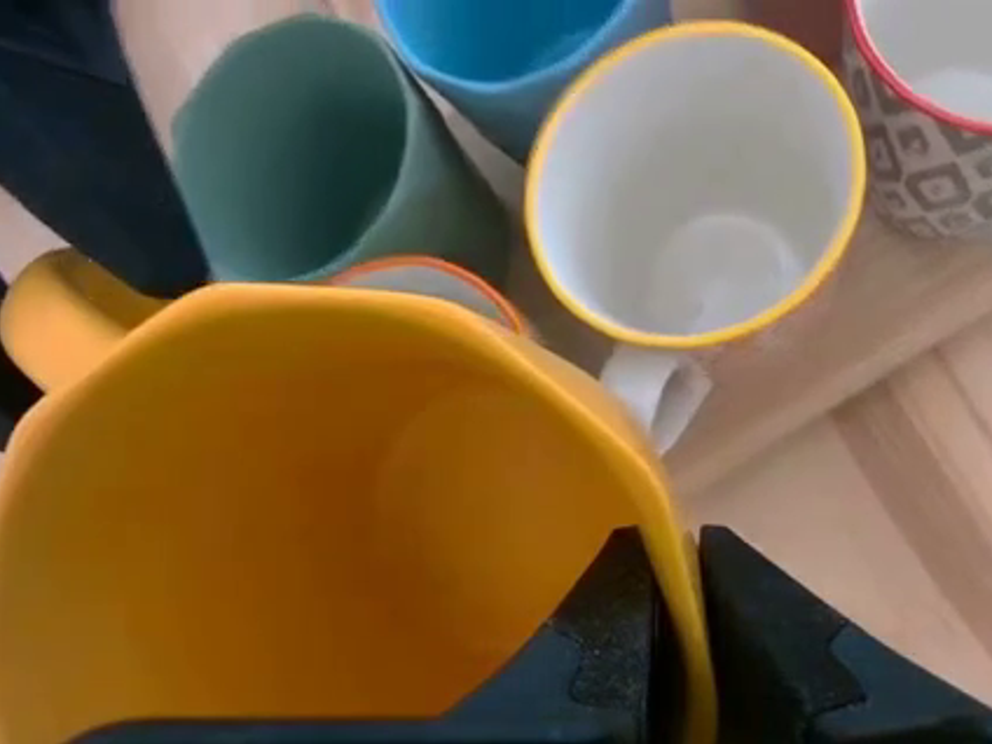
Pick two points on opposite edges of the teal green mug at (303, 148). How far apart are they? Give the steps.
True span ~ 9.2 cm
Edges: (176, 148), (459, 148)
Apparent span = 459 - 176 = 283 px
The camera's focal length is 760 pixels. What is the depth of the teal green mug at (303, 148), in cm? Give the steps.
Distance = focal length * true span / apparent span = 760 * 9.2 / 283 = 24.7 cm
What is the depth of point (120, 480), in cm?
10.3
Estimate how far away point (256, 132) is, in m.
0.258
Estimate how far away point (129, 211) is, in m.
0.102
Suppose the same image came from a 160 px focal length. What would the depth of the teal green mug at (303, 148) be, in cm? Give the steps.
Distance = focal length * true span / apparent span = 160 * 9.2 / 283 = 5.2 cm
